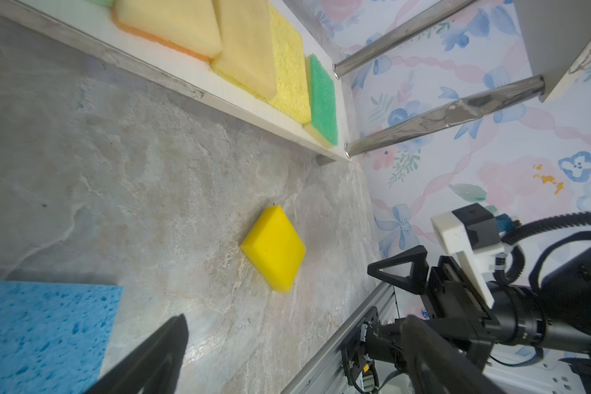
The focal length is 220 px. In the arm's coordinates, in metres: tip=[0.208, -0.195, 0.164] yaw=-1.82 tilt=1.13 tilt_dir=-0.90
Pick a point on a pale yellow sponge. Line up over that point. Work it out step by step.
Pale yellow sponge: pixel (244, 64)
Spot straight below the gripper: (141, 309)
Gap right in the picture ≈ 0.014 m
Gap up in the picture ≈ 0.197 m
Picture right, in the arm's axes = (cos(yaw), sin(yaw)) = (cos(-1.82), sin(-1.82)) = (-0.247, -0.969)
Picture up, in the arm's axes = (-sin(yaw), cos(yaw)) = (0.969, -0.247)
Move = gap right * picture right + gap up * picture up = 0.014 * (-0.247, -0.969) + 0.197 * (0.969, -0.247) = (0.187, -0.062) m
Goal = tip + move = (0.208, -0.195) + (0.187, -0.062) = (0.395, -0.257) m
Distance to move = sqrt(0.187^2 + (-0.062)^2) = 0.197 m
Lined up before the move (within 0.02 m)? 0.197 >= 0.02, so no
